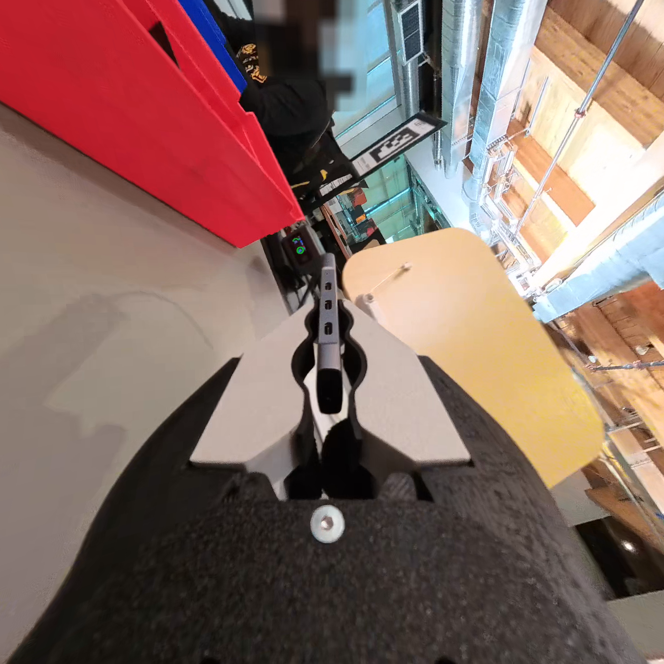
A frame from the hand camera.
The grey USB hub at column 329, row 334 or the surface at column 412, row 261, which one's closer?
the grey USB hub at column 329, row 334

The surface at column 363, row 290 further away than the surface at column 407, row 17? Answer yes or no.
no

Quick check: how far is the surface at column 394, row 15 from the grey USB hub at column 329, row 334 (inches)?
about 229.9 inches

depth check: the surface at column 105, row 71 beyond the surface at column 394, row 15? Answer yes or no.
no

